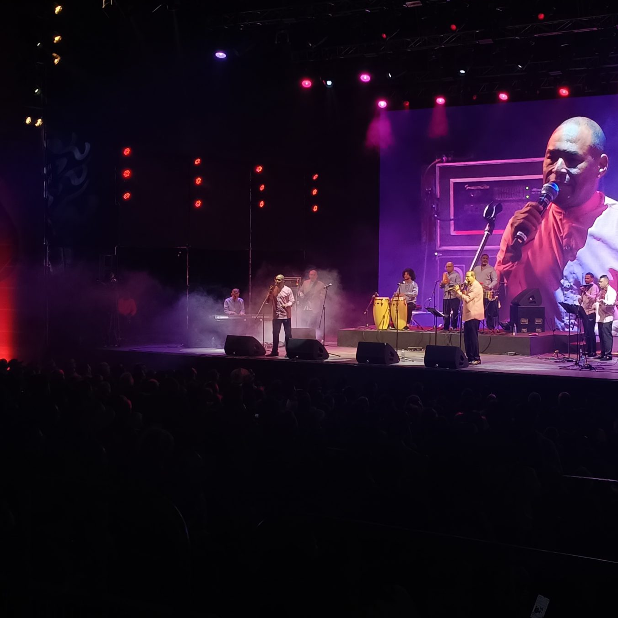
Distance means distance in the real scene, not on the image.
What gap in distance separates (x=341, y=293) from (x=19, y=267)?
831 cm

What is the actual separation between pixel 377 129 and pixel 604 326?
787 cm

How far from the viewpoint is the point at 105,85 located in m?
14.8

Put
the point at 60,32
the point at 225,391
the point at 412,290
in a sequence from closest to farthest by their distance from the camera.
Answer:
the point at 225,391
the point at 60,32
the point at 412,290

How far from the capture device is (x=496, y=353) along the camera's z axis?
1649cm

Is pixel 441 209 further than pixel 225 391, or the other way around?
pixel 441 209

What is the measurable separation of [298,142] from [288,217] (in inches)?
61.4

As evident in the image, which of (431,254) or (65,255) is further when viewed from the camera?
(431,254)

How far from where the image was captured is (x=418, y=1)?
1425 centimetres

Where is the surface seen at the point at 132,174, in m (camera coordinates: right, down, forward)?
(-3.00, -2.30, 16.54)

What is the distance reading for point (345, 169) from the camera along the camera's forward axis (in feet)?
67.9

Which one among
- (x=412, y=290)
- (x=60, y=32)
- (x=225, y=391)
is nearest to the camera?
(x=225, y=391)

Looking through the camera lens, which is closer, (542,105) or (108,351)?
(108,351)

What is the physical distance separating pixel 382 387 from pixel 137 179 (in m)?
6.72

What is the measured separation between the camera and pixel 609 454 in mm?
6252

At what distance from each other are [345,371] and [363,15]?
20.6ft

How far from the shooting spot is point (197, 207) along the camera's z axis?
715 inches

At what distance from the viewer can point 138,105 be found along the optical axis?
16.0 metres

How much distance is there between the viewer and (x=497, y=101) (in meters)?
19.0

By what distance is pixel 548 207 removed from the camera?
18.5 m

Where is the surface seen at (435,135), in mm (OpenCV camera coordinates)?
(2655, -3653, 19856)

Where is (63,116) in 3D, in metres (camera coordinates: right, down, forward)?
(-3.52, -2.77, 14.04)

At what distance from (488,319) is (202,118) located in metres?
6.54
